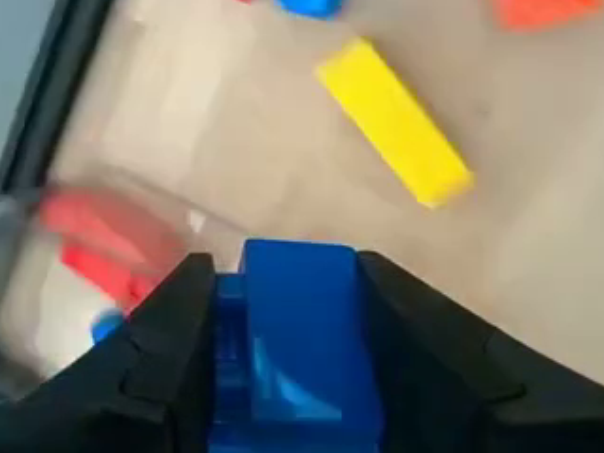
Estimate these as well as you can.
Question: If they were exactly equal in size, which would fill less of the frame: the blue block near (x=297, y=348) or the yellow bar?
1) the blue block
2) the yellow bar
Answer: 2) the yellow bar

Question: If a horizontal line swept up the image from its bottom edge, which would it touch first, the yellow bar or the blue block near (x=297, y=348)?
1) the yellow bar
2) the blue block
Answer: 2) the blue block

Question: If a ripple spread out evenly in all directions from the camera, which object would it pass first, the blue block near (x=297, y=348) or the yellow bar?
1) the yellow bar
2) the blue block
Answer: 2) the blue block

Question: Is the left half of the image free of the yellow bar?
1) yes
2) no
Answer: 1) yes

Question: To bring the yellow bar to the middle of the view, should the viewport pan right or left?
1) right
2) left
Answer: 1) right

